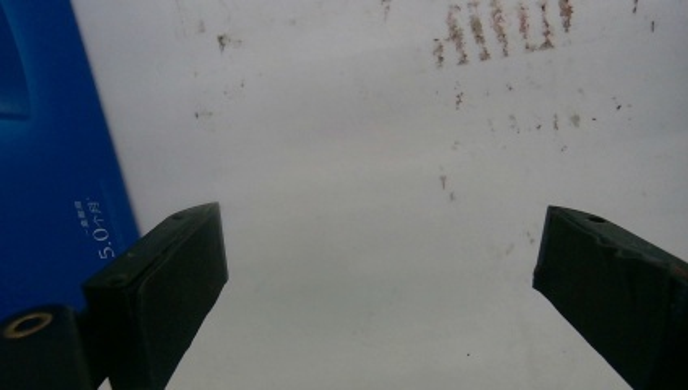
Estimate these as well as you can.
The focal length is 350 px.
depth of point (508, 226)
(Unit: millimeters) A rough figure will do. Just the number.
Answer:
200
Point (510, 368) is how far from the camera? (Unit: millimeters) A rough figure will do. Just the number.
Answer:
214
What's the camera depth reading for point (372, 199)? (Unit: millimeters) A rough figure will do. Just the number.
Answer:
202
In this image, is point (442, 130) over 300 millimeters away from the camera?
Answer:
No
